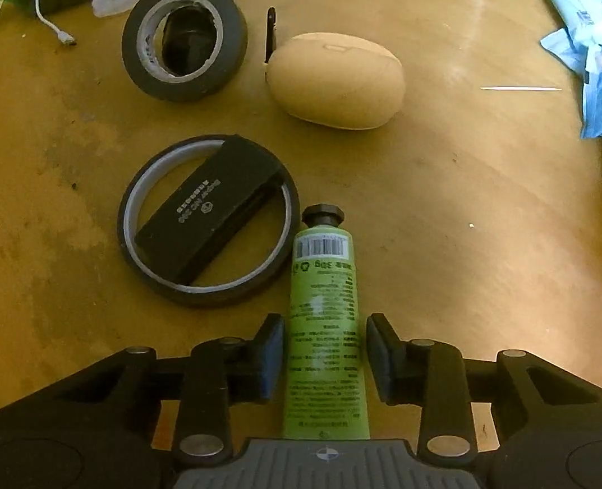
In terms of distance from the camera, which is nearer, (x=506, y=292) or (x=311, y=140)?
(x=506, y=292)

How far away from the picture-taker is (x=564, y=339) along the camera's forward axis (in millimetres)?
162

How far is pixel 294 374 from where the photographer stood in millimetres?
132

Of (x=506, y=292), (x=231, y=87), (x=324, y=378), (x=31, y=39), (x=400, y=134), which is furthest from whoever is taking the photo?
(x=31, y=39)

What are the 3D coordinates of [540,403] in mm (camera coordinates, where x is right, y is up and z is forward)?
(42, -29, 63)

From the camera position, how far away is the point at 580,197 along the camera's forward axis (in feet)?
0.633

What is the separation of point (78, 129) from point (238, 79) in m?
0.107

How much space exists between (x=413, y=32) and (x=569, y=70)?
117 millimetres

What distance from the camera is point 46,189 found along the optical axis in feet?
0.708

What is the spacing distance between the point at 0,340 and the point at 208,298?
124 millimetres

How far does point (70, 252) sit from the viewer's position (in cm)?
19.7

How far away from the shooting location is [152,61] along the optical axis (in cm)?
22.1

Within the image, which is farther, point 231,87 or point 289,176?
point 231,87

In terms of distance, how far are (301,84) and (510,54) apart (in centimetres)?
16.2

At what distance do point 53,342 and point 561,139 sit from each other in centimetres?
29.8

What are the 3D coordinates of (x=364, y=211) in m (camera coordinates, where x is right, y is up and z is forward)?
(0.030, 0.015, 0.197)

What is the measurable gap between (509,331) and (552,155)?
0.361 feet

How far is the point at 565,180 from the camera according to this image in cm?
19.8

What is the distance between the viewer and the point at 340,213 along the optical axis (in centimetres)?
17.8

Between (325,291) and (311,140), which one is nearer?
(325,291)

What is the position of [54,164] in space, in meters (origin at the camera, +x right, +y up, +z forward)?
(-0.152, 0.047, 0.224)

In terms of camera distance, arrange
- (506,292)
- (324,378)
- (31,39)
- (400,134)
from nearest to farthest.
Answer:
(324,378), (506,292), (400,134), (31,39)

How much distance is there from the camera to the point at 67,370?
0.171 meters
